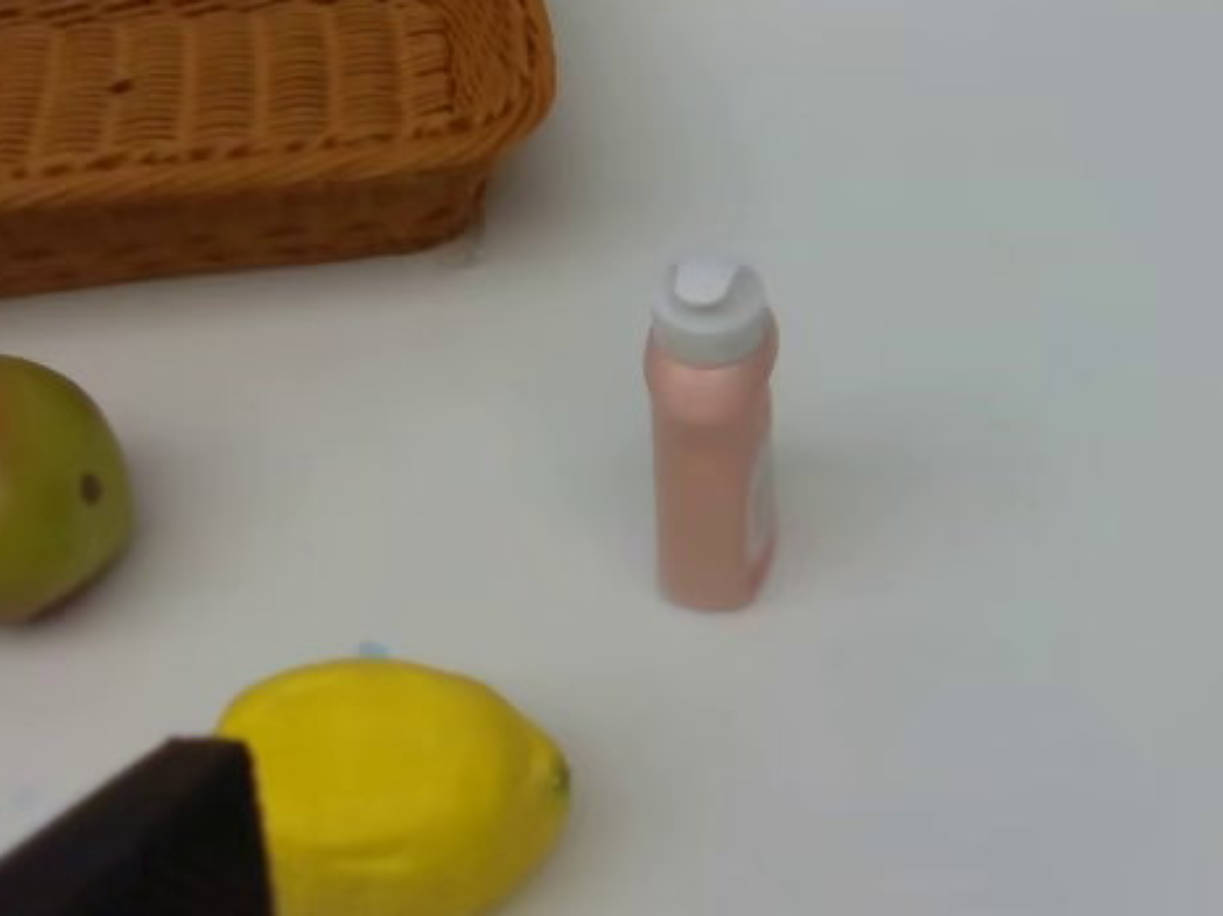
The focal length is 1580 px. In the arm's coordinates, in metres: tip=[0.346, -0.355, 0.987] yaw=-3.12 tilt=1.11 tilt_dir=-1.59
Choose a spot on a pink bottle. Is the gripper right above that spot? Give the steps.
Pink bottle: at (712, 439)
Spot straight below the gripper: below the picture
Offset right in the picture ≈ -0.019 m
Offset up in the picture ≈ 0.204 m
Picture right, in the arm's axes = (cos(yaw), sin(yaw)) = (cos(-3.12), sin(-3.12)) = (-1.000, -0.022)
Picture up, in the arm's axes = (-sin(yaw), cos(yaw)) = (0.022, -1.000)
Move = offset right × picture right + offset up × picture up = -0.019 × (-1.000, -0.022) + 0.204 × (0.022, -1.000) = (0.023, -0.204) m
New position = tip + move = (0.346, -0.355) + (0.023, -0.204) = (0.369, -0.559) m
Length of the move = √(0.023² + (-0.204)²) = 0.205 m
Lined up (within 0.02 m)? 0.205 ≥ 0.02, so no
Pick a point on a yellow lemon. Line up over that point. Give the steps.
Yellow lemon: at (405, 793)
Spot straight below the gripper: below the picture
Offset right in the picture ≈ -0.082 m
Offset up in the picture ≈ 0.110 m
Picture right, in the arm's axes = (cos(yaw), sin(yaw)) = (cos(-3.12), sin(-3.12)) = (-1.000, -0.022)
Picture up, in the arm's axes = (-sin(yaw), cos(yaw)) = (0.022, -1.000)
Move = offset right × picture right + offset up × picture up = -0.082 × (-1.000, -0.022) + 0.110 × (0.022, -1.000) = (0.084, -0.108) m
New position = tip + move = (0.346, -0.355) + (0.084, -0.108) = (0.430, -0.463) m
Length of the move = √(0.084² + (-0.108)²) = 0.137 m
Lined up before moving (within 0.02 m)? 0.137 ≥ 0.02, so no
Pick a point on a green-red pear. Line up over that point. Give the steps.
Green-red pear: at (40, 484)
Spot straight below the gripper: below the picture
Offset right in the picture ≈ -0.190 m
Offset up in the picture ≈ 0.199 m
Picture right, in the arm's axes = (cos(yaw), sin(yaw)) = (cos(-3.12), sin(-3.12)) = (-1.000, -0.022)
Picture up, in the arm's axes = (-sin(yaw), cos(yaw)) = (0.022, -1.000)
Move = offset right × picture right + offset up × picture up = -0.190 × (-1.000, -0.022) + 0.199 × (0.022, -1.000) = (0.194, -0.195) m
New position = tip + move = (0.346, -0.355) + (0.194, -0.195) = (0.540, -0.550) m
Length of the move = √(0.194² + (-0.195)²) = 0.275 m
Lined up before moving (within 0.02 m)? 0.275 ≥ 0.02, so no
